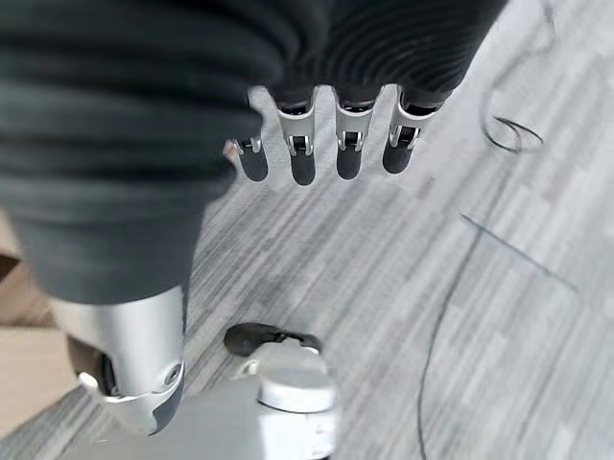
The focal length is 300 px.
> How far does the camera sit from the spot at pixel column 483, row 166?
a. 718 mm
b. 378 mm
a
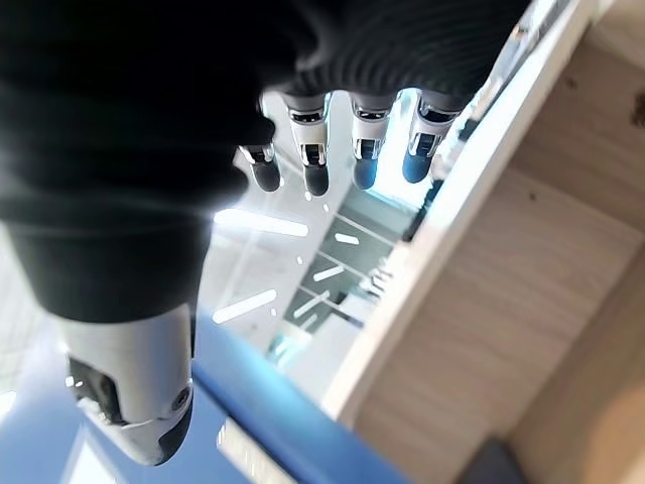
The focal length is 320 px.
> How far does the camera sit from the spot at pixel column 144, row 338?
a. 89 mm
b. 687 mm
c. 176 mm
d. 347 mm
a
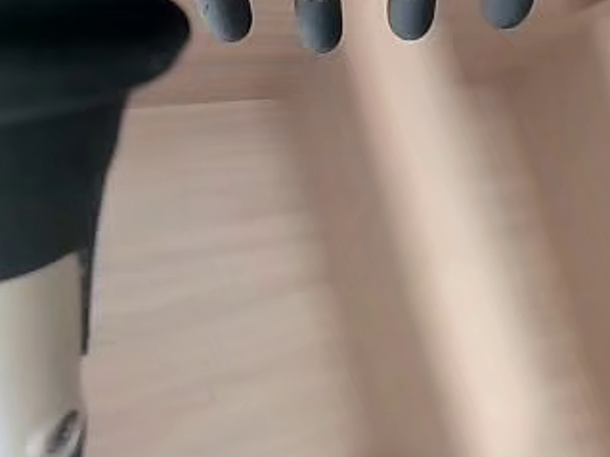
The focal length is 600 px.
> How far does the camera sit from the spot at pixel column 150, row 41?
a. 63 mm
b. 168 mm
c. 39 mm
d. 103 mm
a
